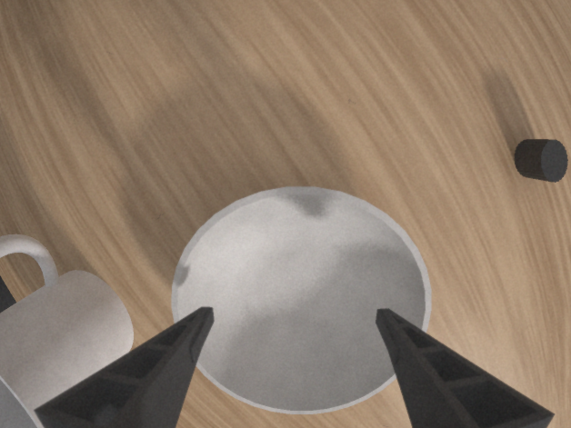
How far away from the viewer does the cap at (541, 159) sit? Reply in plain English.
Answer:
It's roughly 12 cm from the lens.
Quick one: depth of the mug at (40, 341)? Reply in plain English.
Answer:
Maybe 11 cm.
Give me the range from the camera to the bowl at (300, 297). Reply in plain English.
Answer:
Close to 16 cm.
how far away is the point at (282, 3) from the camera in this shot
Reply in plain English.
Answer:
13 cm from the camera.
what depth is the point at (482, 342) at
Reply in plain English.
Answer:
Its depth is about 16 cm.
How far does the bowl at (300, 297) sit from the mug at (40, 341)? Reply in plain English.
Answer:
I get 14 cm.
